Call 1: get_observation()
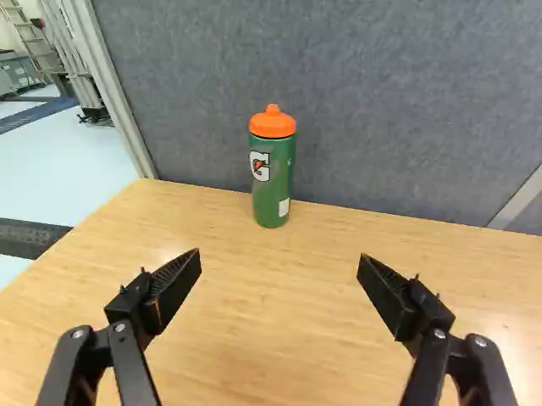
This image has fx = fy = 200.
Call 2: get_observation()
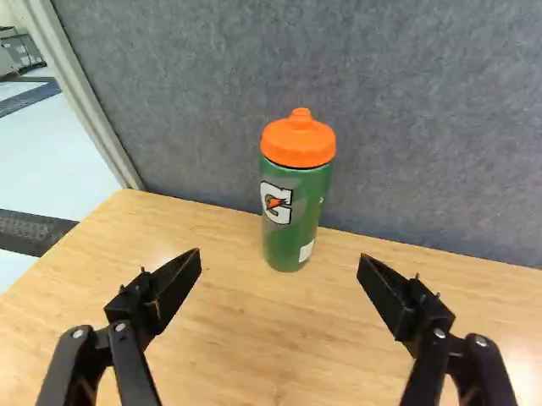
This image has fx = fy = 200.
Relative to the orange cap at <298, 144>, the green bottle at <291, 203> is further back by 30 millimeters.
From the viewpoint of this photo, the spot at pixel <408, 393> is 79 millimeters away.
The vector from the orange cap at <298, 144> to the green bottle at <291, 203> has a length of 56 millimeters.
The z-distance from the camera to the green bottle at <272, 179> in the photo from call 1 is 328 millimeters.
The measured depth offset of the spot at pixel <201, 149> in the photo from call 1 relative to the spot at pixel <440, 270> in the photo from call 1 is 120 millimeters.
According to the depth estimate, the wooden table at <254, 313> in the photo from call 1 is 284 millimeters from the camera.
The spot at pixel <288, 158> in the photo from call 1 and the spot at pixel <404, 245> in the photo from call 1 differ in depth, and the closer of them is the spot at pixel <288, 158> in the photo from call 1.
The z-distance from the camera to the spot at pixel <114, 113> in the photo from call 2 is 325 millimeters.
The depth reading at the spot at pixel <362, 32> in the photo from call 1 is 289 millimeters.
